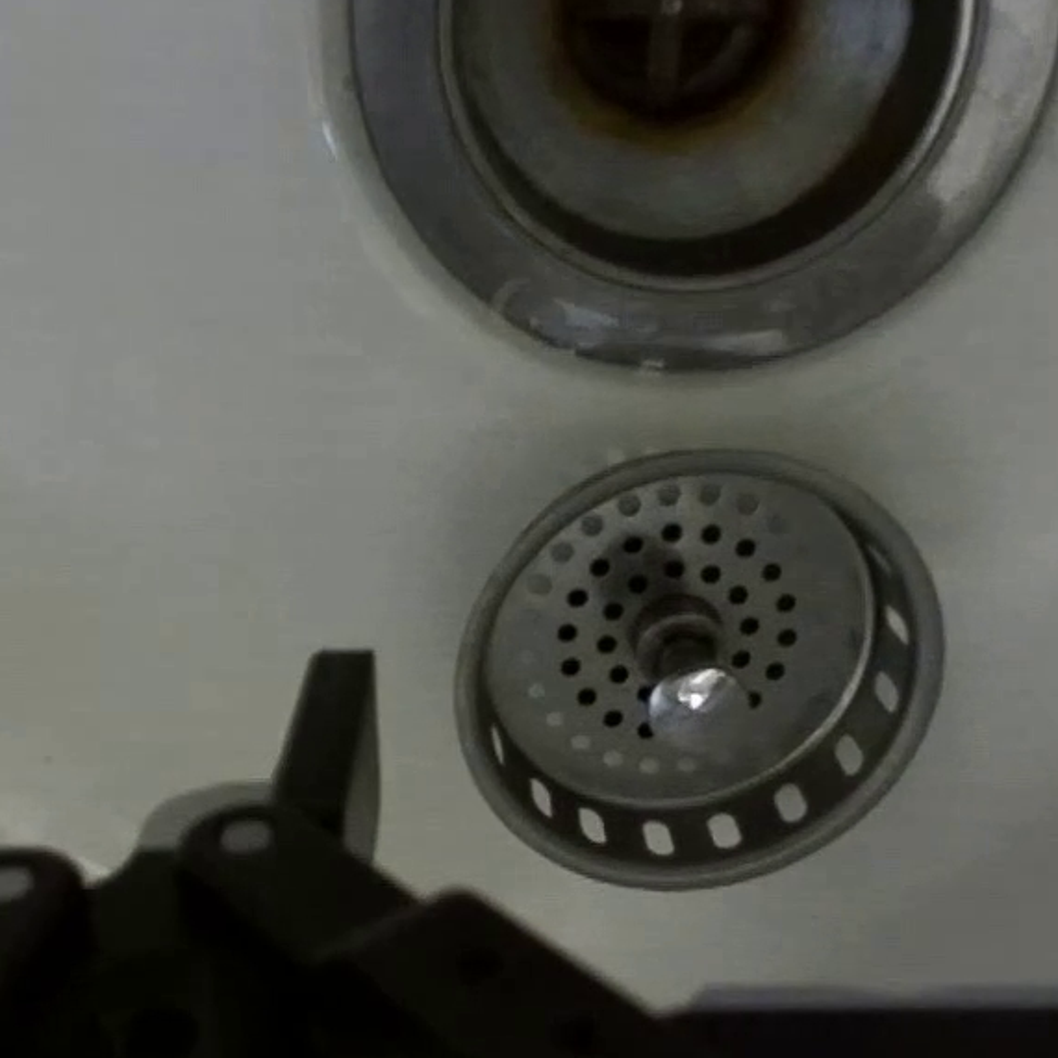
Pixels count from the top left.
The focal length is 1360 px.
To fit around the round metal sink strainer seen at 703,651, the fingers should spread 3 inches.
